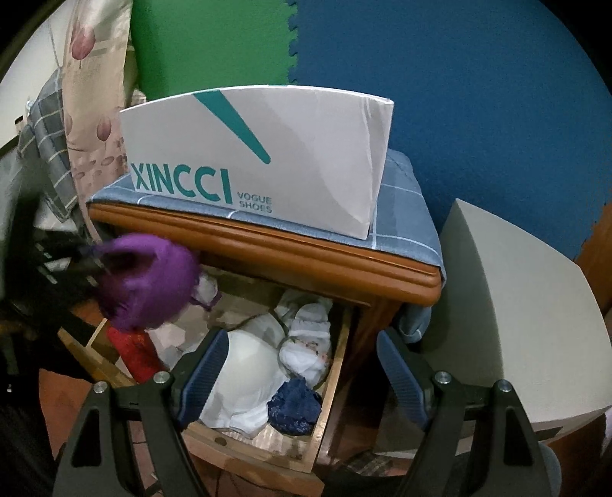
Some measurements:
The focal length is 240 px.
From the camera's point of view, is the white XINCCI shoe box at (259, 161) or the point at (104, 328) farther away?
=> point at (104, 328)
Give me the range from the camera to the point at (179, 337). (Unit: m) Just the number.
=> 0.335
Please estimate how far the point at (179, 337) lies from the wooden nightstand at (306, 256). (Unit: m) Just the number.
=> 0.283
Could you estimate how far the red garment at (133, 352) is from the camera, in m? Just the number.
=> 0.255
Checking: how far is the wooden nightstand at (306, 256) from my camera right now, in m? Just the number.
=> 0.186
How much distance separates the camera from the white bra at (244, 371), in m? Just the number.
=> 0.264
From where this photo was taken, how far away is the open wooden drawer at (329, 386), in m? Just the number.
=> 0.242
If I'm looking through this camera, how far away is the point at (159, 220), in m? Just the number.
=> 0.209
